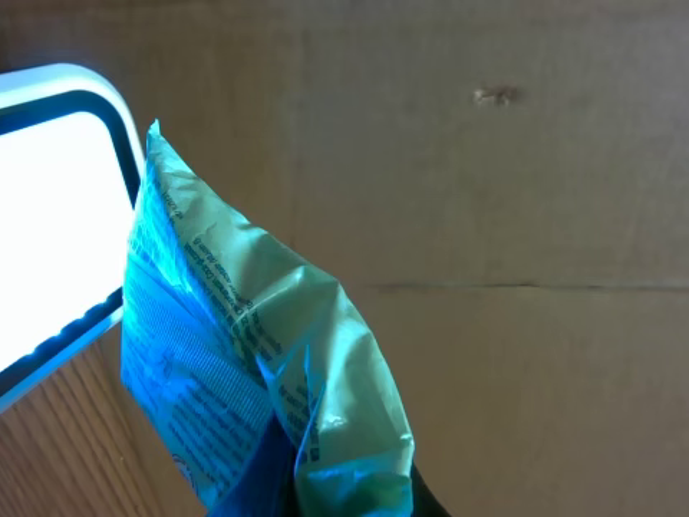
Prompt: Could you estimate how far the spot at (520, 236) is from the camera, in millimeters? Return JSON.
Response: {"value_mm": 248}

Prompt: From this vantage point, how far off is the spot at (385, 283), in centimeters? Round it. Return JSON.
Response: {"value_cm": 27}

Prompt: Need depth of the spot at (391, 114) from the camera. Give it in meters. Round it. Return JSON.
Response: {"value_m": 0.23}

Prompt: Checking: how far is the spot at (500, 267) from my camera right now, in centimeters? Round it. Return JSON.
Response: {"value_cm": 26}

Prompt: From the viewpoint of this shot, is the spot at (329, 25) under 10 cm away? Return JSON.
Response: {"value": false}

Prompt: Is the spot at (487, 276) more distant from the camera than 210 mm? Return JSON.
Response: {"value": true}

